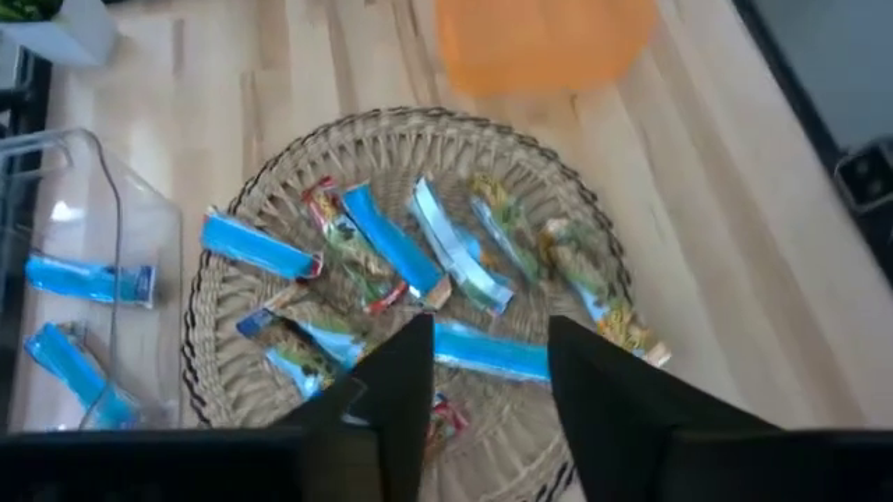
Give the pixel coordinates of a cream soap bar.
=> No cream soap bar visible.
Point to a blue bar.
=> (491,353)
